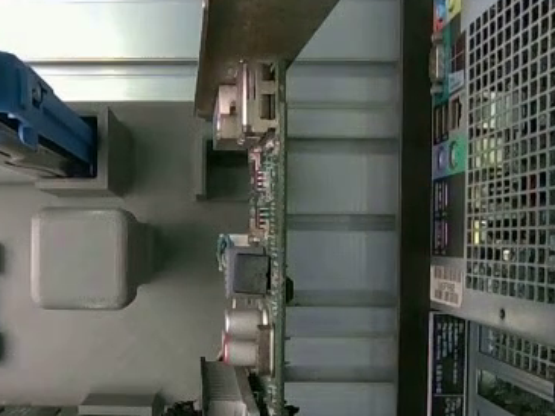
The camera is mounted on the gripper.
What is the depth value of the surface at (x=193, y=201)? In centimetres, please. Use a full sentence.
The distance between the camera and the surface at (x=193, y=201) comes out to 30.7 centimetres.
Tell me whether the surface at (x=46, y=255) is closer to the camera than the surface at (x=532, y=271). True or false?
True.
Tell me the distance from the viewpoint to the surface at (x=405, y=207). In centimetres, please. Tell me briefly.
The surface at (x=405, y=207) sits 30.5 centimetres from the camera.
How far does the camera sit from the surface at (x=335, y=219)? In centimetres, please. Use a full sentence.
The distance from the camera to the surface at (x=335, y=219) is 31.7 centimetres.
